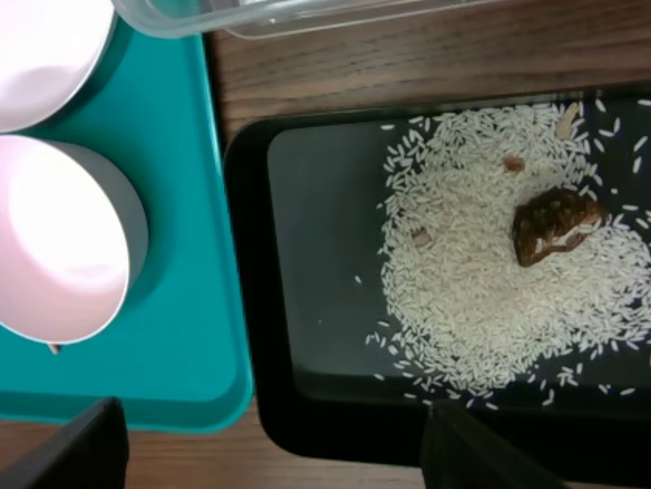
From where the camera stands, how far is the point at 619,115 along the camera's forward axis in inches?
9.27

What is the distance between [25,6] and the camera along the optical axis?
0.843 feet

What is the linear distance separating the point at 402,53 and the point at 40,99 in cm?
19.8

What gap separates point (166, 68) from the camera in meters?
0.261

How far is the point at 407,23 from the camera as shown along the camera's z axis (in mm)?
239

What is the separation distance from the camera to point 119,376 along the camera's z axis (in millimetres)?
336

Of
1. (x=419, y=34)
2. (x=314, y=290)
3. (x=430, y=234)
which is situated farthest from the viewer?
(x=314, y=290)

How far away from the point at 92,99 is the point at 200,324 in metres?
0.148

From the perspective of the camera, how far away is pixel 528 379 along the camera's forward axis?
0.933 feet

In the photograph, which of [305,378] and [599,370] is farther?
[305,378]

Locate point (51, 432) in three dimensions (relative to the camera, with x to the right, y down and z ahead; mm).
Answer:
(-214, 147, 370)

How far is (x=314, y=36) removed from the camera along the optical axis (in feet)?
0.810

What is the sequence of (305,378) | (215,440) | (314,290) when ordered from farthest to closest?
(215,440), (305,378), (314,290)

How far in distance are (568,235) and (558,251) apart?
0.058 ft

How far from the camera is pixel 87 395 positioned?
34.7 cm

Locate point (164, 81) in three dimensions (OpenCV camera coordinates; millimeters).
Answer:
(-87, -89, 264)

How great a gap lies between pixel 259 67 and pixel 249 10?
0.359ft

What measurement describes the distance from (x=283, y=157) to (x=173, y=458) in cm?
23.9

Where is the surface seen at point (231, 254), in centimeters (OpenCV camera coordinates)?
(-4.9, 0.5, 25.3)

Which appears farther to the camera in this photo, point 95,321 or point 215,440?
point 215,440

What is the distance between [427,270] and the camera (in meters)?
0.273

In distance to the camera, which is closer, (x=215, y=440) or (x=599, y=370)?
(x=599, y=370)

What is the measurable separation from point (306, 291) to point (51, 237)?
163 mm
